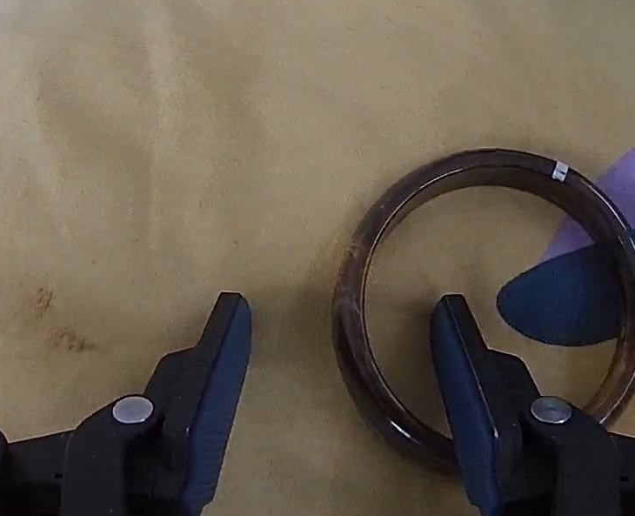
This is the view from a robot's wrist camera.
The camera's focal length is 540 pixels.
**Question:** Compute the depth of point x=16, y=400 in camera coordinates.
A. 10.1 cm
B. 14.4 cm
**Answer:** A.

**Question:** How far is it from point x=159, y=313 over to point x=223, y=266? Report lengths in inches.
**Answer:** 0.7 in

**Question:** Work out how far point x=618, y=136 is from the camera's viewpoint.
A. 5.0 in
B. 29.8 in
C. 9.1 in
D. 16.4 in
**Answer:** A.

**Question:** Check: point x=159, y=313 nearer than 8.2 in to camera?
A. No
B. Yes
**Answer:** B.

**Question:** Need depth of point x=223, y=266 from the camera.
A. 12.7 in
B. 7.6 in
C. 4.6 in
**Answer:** C.

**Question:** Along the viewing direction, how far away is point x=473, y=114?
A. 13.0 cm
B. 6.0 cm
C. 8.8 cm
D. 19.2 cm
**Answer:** A.

